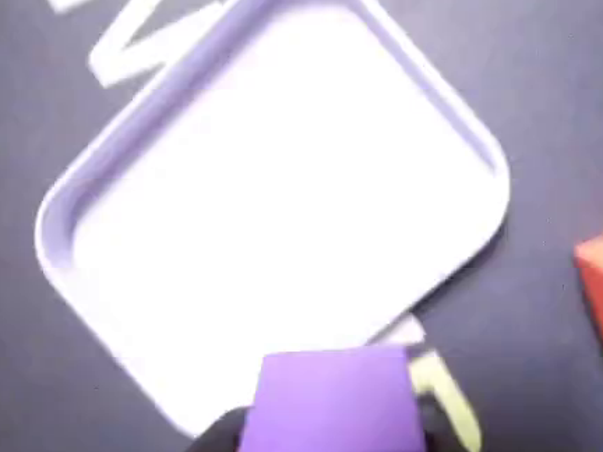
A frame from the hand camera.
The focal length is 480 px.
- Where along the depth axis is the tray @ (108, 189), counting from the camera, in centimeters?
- 14.8 centimeters.
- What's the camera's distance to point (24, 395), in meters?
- 0.161 meters.
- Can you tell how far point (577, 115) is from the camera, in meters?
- 0.115 meters.
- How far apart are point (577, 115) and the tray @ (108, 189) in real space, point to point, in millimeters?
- 130 millimeters.
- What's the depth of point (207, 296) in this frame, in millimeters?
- 141 millimeters.
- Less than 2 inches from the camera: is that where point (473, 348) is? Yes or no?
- No.
